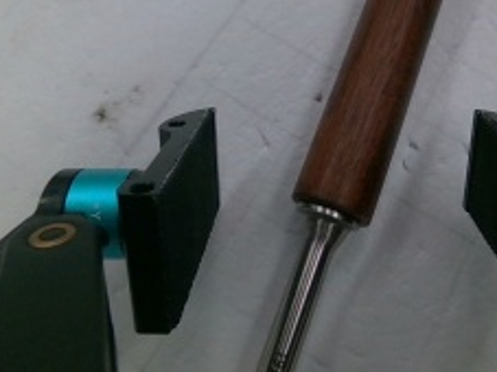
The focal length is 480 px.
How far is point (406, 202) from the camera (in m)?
0.110
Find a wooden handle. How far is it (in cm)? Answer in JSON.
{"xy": [347, 160], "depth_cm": 9.6}
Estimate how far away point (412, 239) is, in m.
0.108
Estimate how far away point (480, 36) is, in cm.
12.5
